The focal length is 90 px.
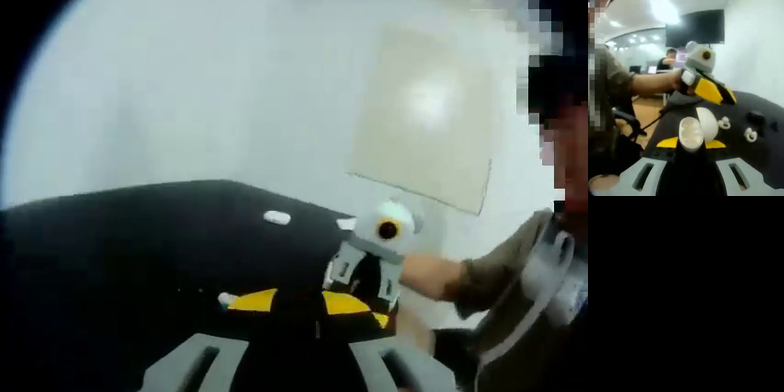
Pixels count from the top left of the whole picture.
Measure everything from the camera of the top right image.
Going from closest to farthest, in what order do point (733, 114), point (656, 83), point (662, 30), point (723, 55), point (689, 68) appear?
point (689, 68), point (733, 114), point (656, 83), point (723, 55), point (662, 30)

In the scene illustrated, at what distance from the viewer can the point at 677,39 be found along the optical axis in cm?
72.6

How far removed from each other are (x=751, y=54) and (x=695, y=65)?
847mm

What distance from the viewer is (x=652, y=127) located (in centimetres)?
128.7

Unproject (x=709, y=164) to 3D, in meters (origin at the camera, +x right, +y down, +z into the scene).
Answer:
(0.019, 0.057, 0.058)

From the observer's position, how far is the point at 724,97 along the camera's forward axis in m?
0.137

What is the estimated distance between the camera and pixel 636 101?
2.262 metres

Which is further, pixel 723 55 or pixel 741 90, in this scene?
pixel 723 55

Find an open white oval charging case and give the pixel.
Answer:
(697, 126)

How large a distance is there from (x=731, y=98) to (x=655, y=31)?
301.1 centimetres

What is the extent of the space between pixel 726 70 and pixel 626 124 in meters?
1.829

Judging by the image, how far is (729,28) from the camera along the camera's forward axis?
0.937 m

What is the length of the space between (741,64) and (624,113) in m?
1.171

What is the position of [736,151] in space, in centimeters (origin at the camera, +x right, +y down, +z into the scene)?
(7.2, 7.8, 9.6)

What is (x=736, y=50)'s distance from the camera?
2.898ft

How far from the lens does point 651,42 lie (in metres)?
2.198

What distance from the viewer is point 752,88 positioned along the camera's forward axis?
676 mm

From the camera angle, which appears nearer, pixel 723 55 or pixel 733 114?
pixel 733 114
